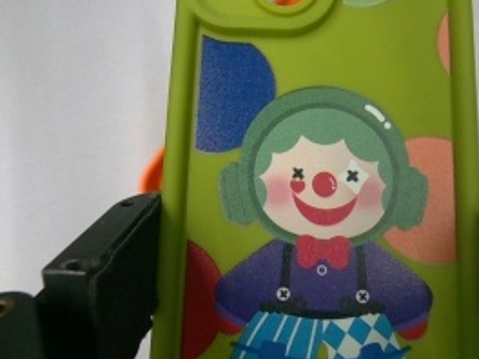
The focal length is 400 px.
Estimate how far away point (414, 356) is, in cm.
7.5
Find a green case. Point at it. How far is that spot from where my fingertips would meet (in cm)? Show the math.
Where the fingertips would meet: at (308, 207), depth ≈ 11.2 cm
Green case: at (322, 307), depth ≈ 7.6 cm
Forward = object depth − fingertip depth = 7.6 − 11.2 = -3.6 cm
Right of the fingertips ≈ 0.0 cm
Down from the fingertips ≈ 1.7 cm
Straight-line distance = √(forward² + right² + down²) = √((-3.6)² + 0.0² + 1.7²) = 4.0 cm
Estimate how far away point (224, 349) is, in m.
0.075
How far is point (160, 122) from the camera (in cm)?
18.8
